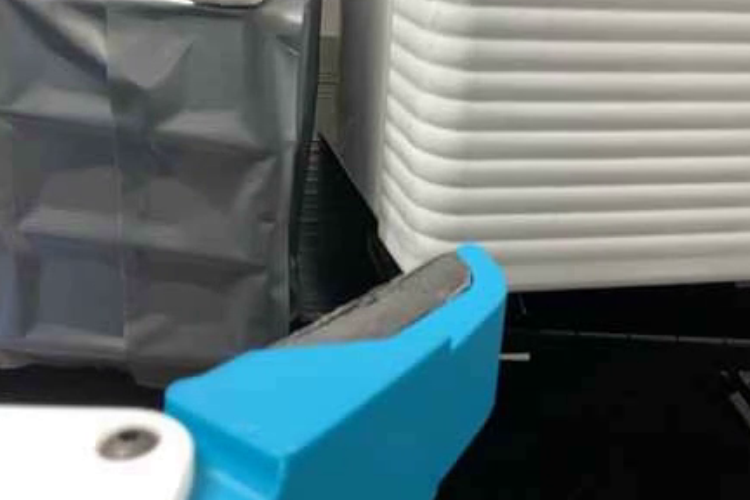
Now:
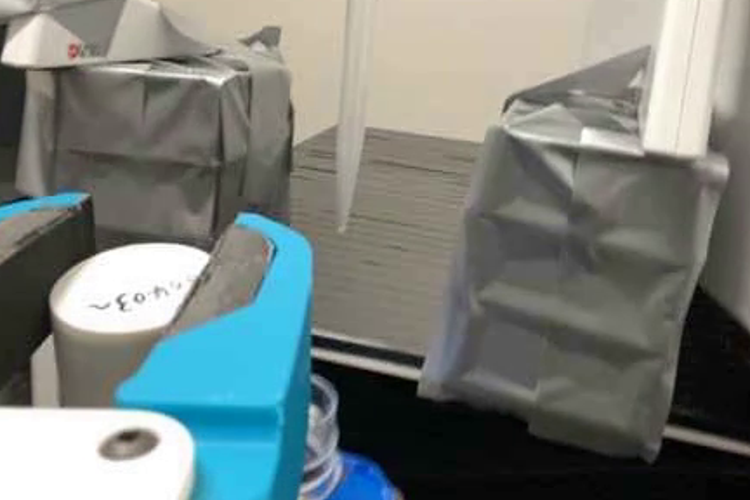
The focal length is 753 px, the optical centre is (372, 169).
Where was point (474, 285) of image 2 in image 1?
[9, 213]
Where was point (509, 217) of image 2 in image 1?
[32, 113]
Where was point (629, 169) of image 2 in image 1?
[179, 27]
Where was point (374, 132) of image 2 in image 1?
hidden
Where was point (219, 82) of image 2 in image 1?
out of view
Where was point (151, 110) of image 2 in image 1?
out of view
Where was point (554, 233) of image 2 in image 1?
[98, 128]
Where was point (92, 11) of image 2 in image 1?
out of view
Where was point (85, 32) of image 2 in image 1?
out of view
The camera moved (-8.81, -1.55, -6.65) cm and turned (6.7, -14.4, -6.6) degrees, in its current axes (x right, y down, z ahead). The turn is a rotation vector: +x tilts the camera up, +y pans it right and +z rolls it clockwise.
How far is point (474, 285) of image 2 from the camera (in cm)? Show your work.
In image 1: (9, 213)
Lens distortion: small
With the camera's turn undone = (9, 213) rotated by (-6.7, 14.4, 6.6) degrees = (211, 266)
Disparity in x = 211 − 474 = -263 px
Pixels from centre = 211 − 372 = -161 px
Depth = (focal length × move right − pixels from centre × move ahead) / disparity = (753 × (-8.81) − (-161) × (-6.65)) / (-263) = (-6633.93 − 1070.65) / (-263) = -7704.58 / (-263) = 29.3 cm
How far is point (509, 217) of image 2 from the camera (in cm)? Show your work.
In image 1: (32, 113)
Lens distortion: small
With the camera's turn undone = (32, 113) rotated by (-6.7, 14.4, 6.6) degrees = (244, 177)
Disparity in x = 244 − 509 = -265 px
Pixels from centre = 244 − 372 = -128 px
Depth = (focal length × move right − pixels from centre × move ahead) / disparity = (753 × (-8.81) − (-128) × (-6.65)) / (-265) = (-6633.93 − 851.2) / (-265) = -7485.13 / (-265) = 28.2 cm
